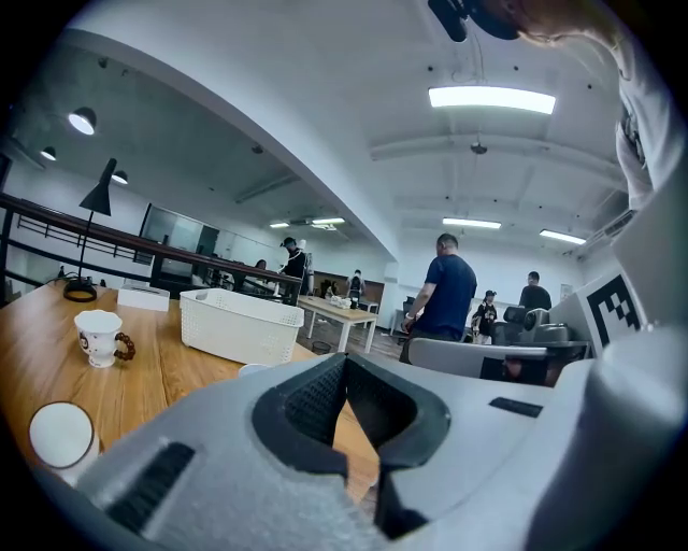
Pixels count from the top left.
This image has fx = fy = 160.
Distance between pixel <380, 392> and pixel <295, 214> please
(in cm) 594.1 cm.
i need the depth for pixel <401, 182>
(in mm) 3060 mm.
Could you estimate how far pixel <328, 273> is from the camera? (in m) 5.643 m.
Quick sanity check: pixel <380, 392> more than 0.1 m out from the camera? No.
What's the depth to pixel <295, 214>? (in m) 5.341 m.
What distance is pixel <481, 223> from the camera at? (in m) 2.573 m.
